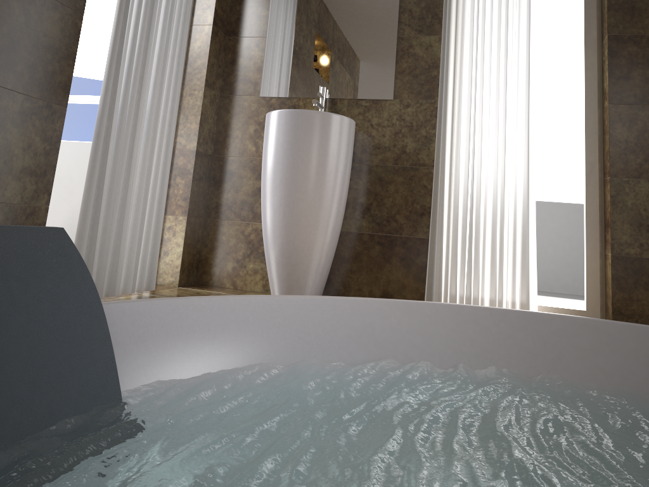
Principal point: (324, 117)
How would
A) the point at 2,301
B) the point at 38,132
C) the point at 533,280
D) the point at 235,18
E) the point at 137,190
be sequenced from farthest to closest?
the point at 235,18, the point at 533,280, the point at 137,190, the point at 38,132, the point at 2,301

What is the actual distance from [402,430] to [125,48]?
1.88 meters

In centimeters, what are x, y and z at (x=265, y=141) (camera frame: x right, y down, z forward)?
(-29, 12, 269)

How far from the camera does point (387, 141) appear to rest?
9.52ft

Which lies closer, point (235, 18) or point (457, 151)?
point (457, 151)

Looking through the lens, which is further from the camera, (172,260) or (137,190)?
(172,260)

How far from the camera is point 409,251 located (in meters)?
2.76

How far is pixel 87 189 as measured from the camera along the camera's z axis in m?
2.06

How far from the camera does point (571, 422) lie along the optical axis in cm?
91

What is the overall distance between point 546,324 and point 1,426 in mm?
1147

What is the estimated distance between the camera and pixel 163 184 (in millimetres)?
2539

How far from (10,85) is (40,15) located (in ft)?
0.90

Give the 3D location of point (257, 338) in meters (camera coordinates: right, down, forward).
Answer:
(-0.14, 0.46, 1.13)

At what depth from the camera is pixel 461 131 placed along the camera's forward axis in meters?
2.81

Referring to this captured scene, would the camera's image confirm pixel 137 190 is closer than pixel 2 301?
No

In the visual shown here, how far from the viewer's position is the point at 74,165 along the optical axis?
299 centimetres

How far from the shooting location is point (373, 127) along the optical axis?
116 inches

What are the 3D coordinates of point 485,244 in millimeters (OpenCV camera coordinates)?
(779, 613, 2646)

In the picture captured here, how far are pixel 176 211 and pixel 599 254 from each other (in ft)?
7.02

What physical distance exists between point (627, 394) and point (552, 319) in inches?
8.9

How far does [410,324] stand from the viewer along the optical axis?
131 centimetres

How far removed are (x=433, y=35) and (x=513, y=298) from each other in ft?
4.54

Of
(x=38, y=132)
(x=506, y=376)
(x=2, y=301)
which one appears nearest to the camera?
(x=2, y=301)
